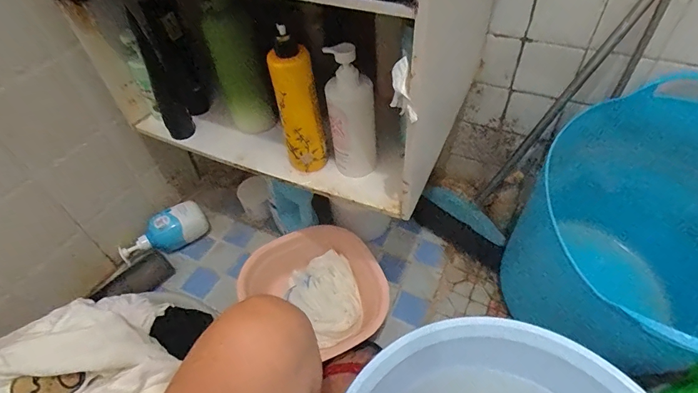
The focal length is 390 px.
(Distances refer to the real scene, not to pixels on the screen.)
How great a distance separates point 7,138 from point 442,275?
2.872ft

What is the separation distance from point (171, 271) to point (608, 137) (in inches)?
39.11

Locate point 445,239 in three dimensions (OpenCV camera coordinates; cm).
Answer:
(23.9, 10.6, 95.9)

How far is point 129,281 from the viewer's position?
2.865ft

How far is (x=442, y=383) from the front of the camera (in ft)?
1.692

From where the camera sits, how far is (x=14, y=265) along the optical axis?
71.5 centimetres

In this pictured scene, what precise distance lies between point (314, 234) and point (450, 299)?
0.334m

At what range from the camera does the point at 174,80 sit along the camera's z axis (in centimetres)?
77.0

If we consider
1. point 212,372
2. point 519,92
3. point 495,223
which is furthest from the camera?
point 495,223

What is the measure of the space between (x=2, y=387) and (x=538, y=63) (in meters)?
1.000

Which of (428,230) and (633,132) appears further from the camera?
(428,230)

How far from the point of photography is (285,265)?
868 millimetres

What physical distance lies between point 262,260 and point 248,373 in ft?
1.687

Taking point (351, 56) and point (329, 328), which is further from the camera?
point (329, 328)

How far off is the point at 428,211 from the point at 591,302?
442 mm

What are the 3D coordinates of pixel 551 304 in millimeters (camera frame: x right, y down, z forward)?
(344, 183, 660)

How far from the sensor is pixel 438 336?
1.623 ft

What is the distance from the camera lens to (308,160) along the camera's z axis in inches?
24.44

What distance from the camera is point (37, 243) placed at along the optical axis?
74.6cm

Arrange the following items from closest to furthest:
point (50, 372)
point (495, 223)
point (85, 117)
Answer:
point (50, 372)
point (85, 117)
point (495, 223)

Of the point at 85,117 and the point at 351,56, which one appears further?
the point at 85,117

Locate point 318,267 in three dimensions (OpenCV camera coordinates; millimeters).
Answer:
(-71, 162, 888)

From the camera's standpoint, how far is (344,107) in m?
0.531
